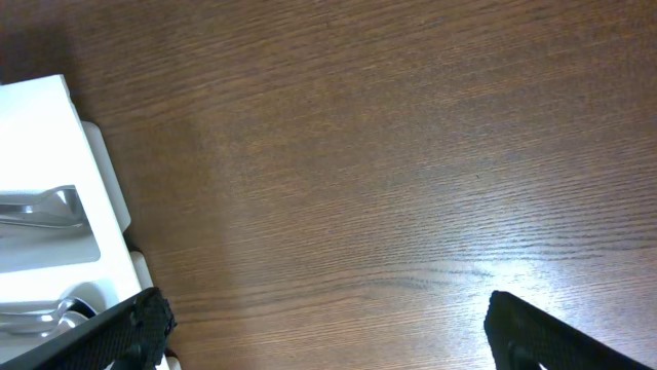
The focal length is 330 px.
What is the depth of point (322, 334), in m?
0.277
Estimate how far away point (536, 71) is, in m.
0.212
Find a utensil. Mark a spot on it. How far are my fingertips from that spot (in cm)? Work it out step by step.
Where the fingertips would meet: pixel (324, 306), depth ≈ 9.5 cm
Utensil: pixel (51, 209), depth ≈ 25.8 cm
Forward = object depth - fingertip depth = 25.8 - 9.5 = 16.3 cm
Right of the fingertips ≈ -21.4 cm
Down from the fingertips ≈ -1.5 cm
Total distance = √(forward² + right² + down²) = √(16.3² + (-21.4)² + (-1.5)²) = 26.9 cm
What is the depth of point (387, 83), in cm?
22.1
